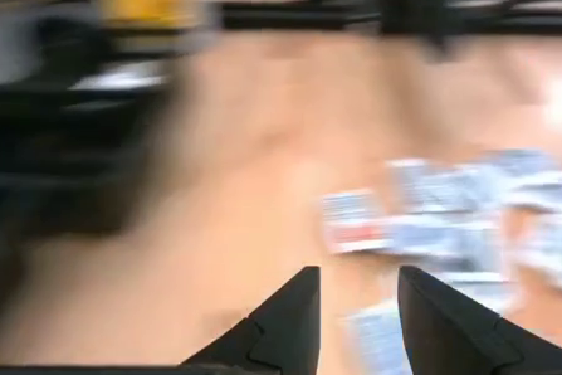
<question>What is the lateral distance, with direction, from the gripper tips to the white packet at column 374, row 325?</question>
<answer>right by 15 mm</answer>
<question>Please estimate how far the white packet at column 374, row 325 lies ahead of the gripper tips along its pointing axis.</question>
<answer>82 mm</answer>
<question>End effector frame, image vertical: up or down toward the white packet at column 374, row 325?</question>
<answer>down</answer>
